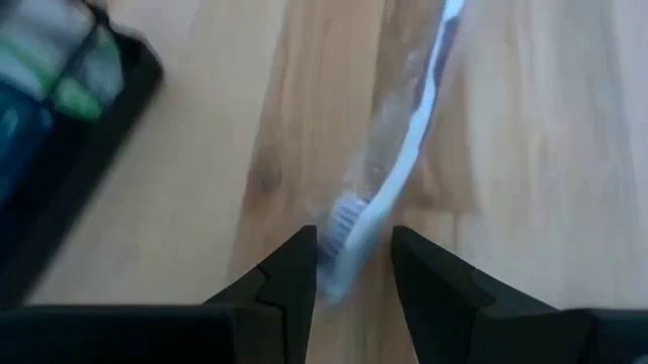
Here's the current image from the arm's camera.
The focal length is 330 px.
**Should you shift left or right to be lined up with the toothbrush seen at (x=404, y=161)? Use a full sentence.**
The lateral correction needed for the toothbrush seen at (x=404, y=161) is to the right.

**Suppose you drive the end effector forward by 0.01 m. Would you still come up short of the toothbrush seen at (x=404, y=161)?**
Yes.

